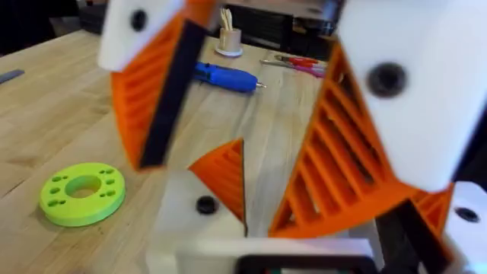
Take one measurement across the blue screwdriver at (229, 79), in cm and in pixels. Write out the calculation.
Real size ≈ 4.5 cm
Endpoints: (227, 88), (233, 69)
Size in pixels = sqrt((233 - 227)^2 + (88 - 69)^2) = 20 px
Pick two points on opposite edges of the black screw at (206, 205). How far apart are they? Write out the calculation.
Real size ≈ 1.1 cm
Endpoints: (196, 205), (217, 205)
Size in pixels = 217 - 196 = 21 px
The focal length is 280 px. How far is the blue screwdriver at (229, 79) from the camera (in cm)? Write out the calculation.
Distance from the camera = focal length * real size / size in pixels = 280 * 4.5 / 20 = 63.0 cm
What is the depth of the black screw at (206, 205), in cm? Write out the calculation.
Distance from the camera = focal length * real size / size in pixels = 280 * 1.1 / 21 = 14.7 cm
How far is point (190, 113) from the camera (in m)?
0.524
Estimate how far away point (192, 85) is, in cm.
61.9
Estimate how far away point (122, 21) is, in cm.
15.6
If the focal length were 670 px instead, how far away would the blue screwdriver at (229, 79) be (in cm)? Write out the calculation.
Distance from the camera = focal length * real size / size in pixels = 670 * 4.5 / 20 = 150.8 cm
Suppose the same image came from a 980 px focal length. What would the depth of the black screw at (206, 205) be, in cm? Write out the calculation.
Distance from the camera = focal length * real size / size in pixels = 980 * 1.1 / 21 = 51.3 cm
